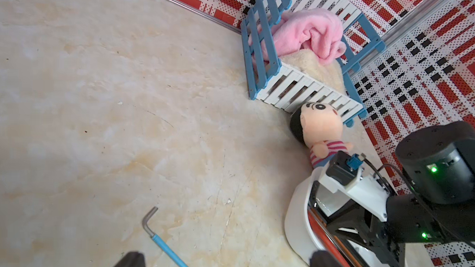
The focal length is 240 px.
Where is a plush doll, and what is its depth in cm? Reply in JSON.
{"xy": [317, 125], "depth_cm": 50.4}
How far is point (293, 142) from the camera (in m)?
0.56
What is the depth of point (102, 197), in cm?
28.7
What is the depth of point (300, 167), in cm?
52.3
